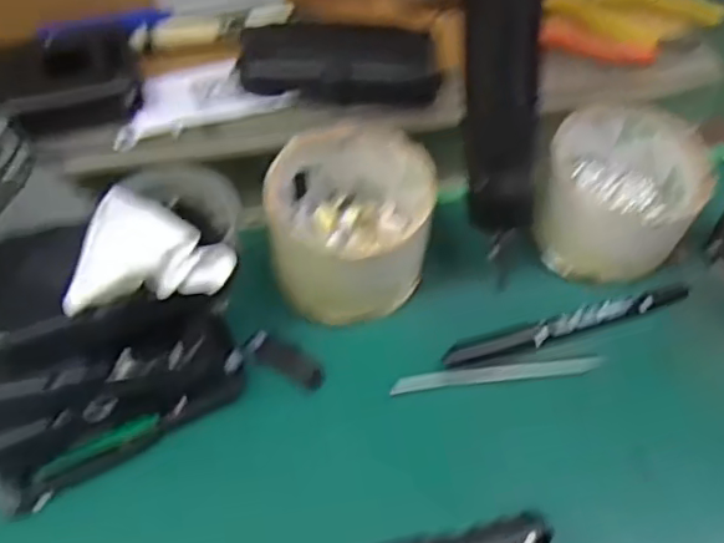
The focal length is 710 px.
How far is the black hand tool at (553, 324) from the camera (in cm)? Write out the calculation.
Edge pixels: (441, 361), (688, 290)
Physical span across the line of sight ≈ 13.1 cm
Apparent span = √((688 − 441)² + (361 − 290)²) = 257 px
Distance from the camera = focal length × physical span ÷ apparent span = 710 × 13.1 ÷ 257 = 36.2 cm
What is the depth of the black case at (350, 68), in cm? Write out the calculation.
Edge pixels: (236, 62), (441, 75)
Physical span across the line of sight ≈ 10.8 cm
Apparent span = √((441 − 236)² + (75 − 62)²) = 205 px
Distance from the camera = focal length × physical span ÷ apparent span = 710 × 10.8 ÷ 205 = 37.4 cm
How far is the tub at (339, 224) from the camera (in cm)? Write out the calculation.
Edge pixels: (348, 123), (348, 324)
Physical span across the line of sight ≈ 10.3 cm
Apparent span = 324 − 123 = 201 px
Distance from the camera = focal length × physical span ÷ apparent span = 710 × 10.3 ÷ 201 = 36.4 cm
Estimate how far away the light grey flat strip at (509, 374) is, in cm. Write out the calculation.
Edge pixels: (392, 387), (602, 361)
Physical span across the line of sight ≈ 10.4 cm
Apparent span = √((602 − 392)² + (387 − 361)²) = 212 px
Distance from the camera = focal length × physical span ÷ apparent span = 710 × 10.4 ÷ 212 = 34.8 cm
